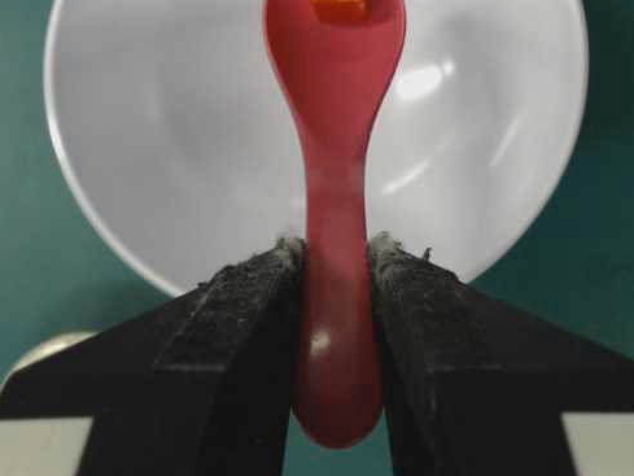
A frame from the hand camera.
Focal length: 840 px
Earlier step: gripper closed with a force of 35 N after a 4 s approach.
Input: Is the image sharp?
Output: No, somewhat blurry
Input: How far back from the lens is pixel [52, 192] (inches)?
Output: about 12.3in
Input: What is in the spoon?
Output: A small orange object is in the bowl of the spoon.
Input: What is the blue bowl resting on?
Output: The bowl is white, not blue, and it rests on a dark green surface.
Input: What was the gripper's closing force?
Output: The gripper closed with a force of 35 N.
